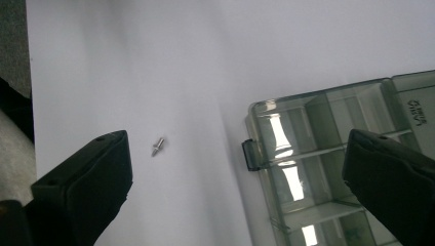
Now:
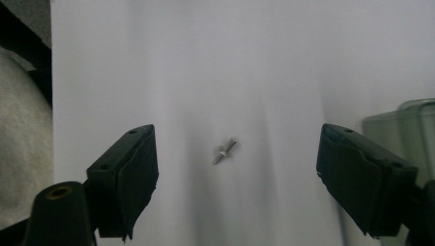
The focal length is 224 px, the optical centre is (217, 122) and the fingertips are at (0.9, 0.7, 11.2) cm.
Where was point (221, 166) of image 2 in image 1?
[156, 158]
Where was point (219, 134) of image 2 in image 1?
[153, 134]
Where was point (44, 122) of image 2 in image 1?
[23, 147]
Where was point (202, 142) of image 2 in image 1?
[142, 142]
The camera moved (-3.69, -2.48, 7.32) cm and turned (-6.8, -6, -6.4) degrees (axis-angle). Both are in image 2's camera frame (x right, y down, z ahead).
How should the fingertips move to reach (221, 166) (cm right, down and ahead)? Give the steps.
Same point in image 1: (156, 158)
Lens distortion: small
Without the rotation = (156, 158) rotated by (6.8, 6, 6.4) degrees = (179, 125)
Shift in x = 179 − 221 = -42 px
Pixels from centre = 179 − 217 = -38 px
Depth = (focal length × move right − pixels from centre × move ahead) ÷ shift = (224 × (-3.69) − (-38) × 7.32) ÷ (-42) = (-826.56 − (-278.16)) ÷ (-42) = -548.4 ÷ (-42) = 13.1 cm
Right of the camera = (x − centre x) × depth ÷ focal length = (221 − 217) × 13.1 ÷ 224 = 0.2 cm
Down from the camera = (y − centre y) × depth ÷ focal length = (166 − 122) × 13.1 ÷ 224 = 2.6 cm
From the fingertips = (right, down, depth) − fingertips = (0.2, 2.6, 13.1) − (0.9, 0.7, 11.2) = (-0.7, 1.9, 1.9) cm
Would the fingertips close on that exact spot? no
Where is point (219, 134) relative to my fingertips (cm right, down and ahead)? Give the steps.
Same point in image 1: (153, 134)
Lens distortion: small
Without the rotation = (153, 134) rotated by (6.8, 6, 6.4) degrees = (178, 102)
Shift in x = 178 − 219 = -41 px
Pixels from centre = 178 − 217 = -39 px
Depth = (focal length × move right − pixels from centre × move ahead) ÷ shift = (224 × (-3.69) − (-39) × 7.32) ÷ (-41) = (-826.56 − (-285.48)) ÷ (-41) = -541.08 ÷ (-41) = 13.2 cm
Right of the camera = (x − centre x) × depth ÷ focal length = (219 − 217) × 13.2 ÷ 224 = 0.1 cm
Down from the camera = (y − centre y) × depth ÷ focal length = (134 − 122) × 13.2 ÷ 224 = 0.7 cm
From the fingertips = (right, down, depth) − fingertips = (0.1, 0.7, 13.2) − (0.9, 0.7, 11.2) = (-0.8, 0.0, 2.0) cm
Would the fingertips close on that exact spot? no
